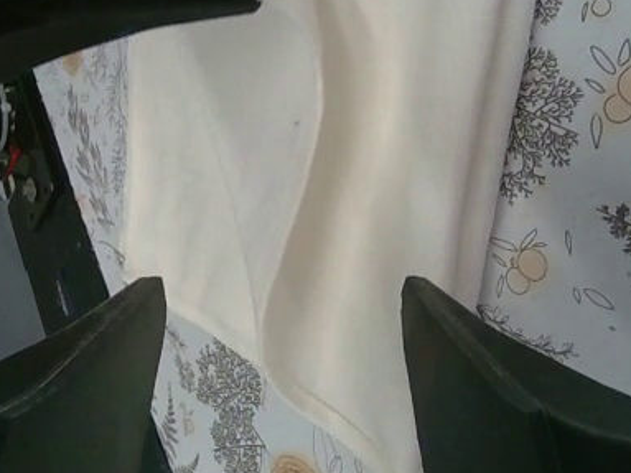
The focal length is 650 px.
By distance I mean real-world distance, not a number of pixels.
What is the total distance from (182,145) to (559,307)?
0.208 m

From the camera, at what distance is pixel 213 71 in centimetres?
30.6

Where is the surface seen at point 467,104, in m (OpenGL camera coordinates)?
(0.049, 0.043, -0.213)

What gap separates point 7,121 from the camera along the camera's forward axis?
1.613ft

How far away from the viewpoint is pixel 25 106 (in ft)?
1.602

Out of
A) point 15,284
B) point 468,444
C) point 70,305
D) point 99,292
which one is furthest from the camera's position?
point 15,284

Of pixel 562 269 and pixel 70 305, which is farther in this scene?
pixel 70 305

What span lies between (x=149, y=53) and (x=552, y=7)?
0.738 ft

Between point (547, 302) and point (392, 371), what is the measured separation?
71mm

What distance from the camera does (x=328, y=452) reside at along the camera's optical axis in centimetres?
28.2

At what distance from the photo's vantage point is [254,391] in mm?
316

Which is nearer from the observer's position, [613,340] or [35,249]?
[613,340]

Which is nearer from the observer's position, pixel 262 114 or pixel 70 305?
pixel 262 114

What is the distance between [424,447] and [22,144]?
468 millimetres

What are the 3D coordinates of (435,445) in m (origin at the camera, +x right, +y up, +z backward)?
(0.021, -0.037, -0.116)

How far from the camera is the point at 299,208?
27.4 cm

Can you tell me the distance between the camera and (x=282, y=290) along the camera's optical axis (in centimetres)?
28.9

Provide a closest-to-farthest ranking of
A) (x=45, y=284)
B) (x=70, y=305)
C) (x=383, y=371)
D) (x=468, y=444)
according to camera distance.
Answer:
(x=468, y=444) → (x=383, y=371) → (x=70, y=305) → (x=45, y=284)

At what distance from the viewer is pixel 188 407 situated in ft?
1.189

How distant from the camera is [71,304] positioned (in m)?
0.472

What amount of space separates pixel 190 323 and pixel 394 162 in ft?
0.552

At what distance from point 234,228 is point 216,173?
2.9cm

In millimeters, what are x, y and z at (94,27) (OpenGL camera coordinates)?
(-63, 59, -178)
